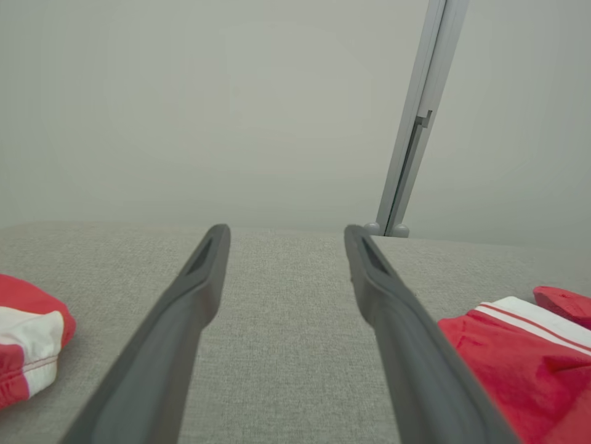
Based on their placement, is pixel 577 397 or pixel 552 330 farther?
pixel 552 330

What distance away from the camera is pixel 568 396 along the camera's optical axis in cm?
17.4

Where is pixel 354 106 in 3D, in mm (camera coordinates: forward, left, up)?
(587, -116, 229)

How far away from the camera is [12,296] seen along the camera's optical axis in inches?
8.18

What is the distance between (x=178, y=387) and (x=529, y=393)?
215 millimetres

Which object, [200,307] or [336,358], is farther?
[336,358]

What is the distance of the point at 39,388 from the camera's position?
0.172 metres

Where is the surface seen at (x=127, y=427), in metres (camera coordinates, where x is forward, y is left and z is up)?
(0.051, 0.028, -0.035)

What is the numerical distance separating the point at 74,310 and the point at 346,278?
0.244 metres

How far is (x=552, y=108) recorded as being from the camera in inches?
23.28

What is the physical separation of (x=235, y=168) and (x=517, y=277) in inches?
20.46

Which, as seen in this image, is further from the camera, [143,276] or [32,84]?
[32,84]

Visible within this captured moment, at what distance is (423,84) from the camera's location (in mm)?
574

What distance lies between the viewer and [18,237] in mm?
357

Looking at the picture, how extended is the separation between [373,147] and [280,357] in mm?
511

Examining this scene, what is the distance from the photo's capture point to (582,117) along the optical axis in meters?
0.600

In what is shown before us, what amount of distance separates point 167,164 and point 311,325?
522 mm

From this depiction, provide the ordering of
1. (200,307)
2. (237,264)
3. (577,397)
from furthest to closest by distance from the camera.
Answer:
(237,264), (577,397), (200,307)

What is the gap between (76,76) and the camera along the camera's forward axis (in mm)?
549

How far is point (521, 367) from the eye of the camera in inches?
7.39

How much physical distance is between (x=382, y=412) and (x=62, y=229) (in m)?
0.418

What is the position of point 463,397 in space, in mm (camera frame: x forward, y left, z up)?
(54, -30, -31)

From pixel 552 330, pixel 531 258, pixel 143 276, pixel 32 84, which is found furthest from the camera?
pixel 32 84
